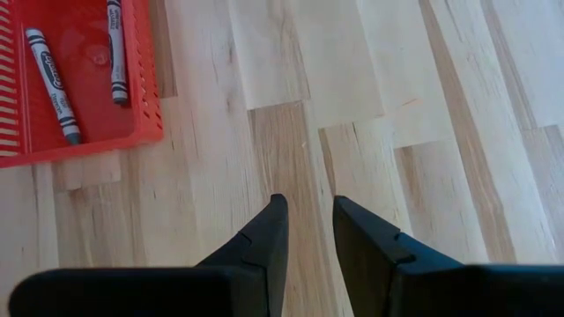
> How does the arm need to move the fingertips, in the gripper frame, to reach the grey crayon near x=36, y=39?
Looks like 0.177m left, 0.064m up and 0.106m forward.
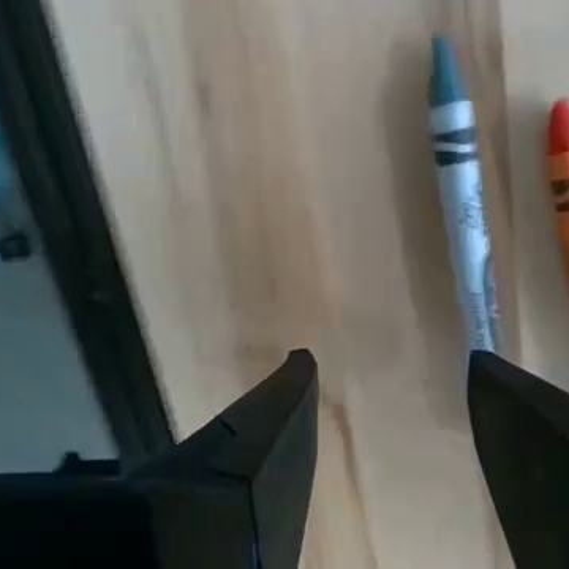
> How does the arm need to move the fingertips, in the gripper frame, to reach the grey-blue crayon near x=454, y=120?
Looks like 0.009m right, 0.051m up and 0.008m forward.
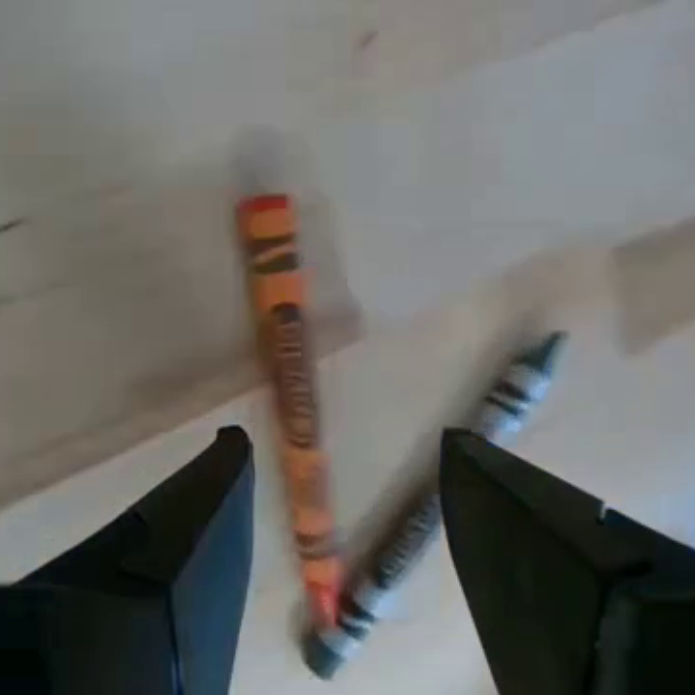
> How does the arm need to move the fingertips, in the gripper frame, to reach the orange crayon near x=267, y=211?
Looks like 0.016m left, 0.039m up and 0.018m forward.
